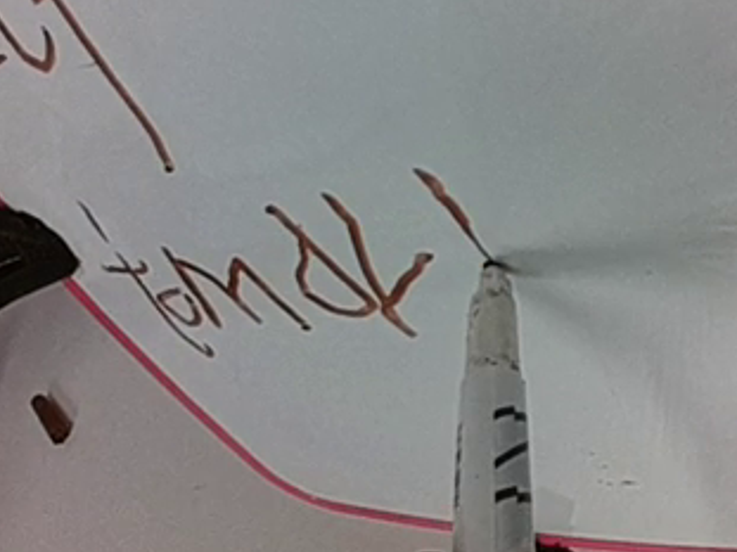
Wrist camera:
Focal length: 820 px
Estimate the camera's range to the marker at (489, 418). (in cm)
11.5 centimetres

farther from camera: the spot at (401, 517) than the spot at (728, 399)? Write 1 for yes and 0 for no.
1

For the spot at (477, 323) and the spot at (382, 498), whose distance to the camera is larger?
the spot at (382, 498)

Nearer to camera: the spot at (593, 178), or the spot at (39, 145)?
the spot at (593, 178)

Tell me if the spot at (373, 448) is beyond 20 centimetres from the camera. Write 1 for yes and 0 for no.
1

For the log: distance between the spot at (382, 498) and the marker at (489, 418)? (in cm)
16.8 centimetres

